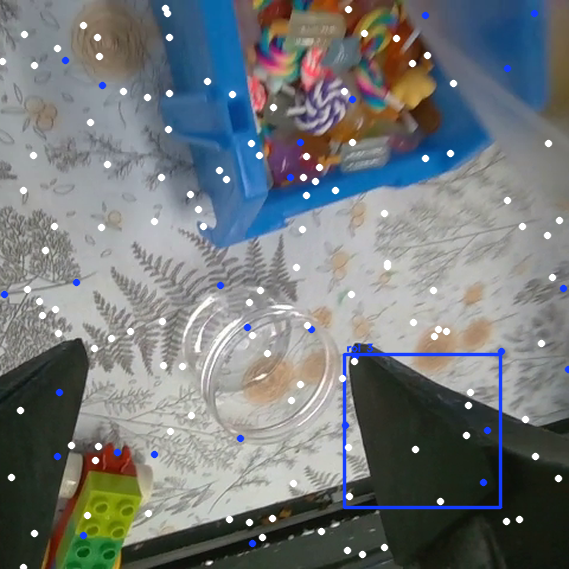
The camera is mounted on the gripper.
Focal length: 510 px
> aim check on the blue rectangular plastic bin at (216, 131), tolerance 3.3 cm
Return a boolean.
true
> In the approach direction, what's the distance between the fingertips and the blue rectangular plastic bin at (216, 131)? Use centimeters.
9.3
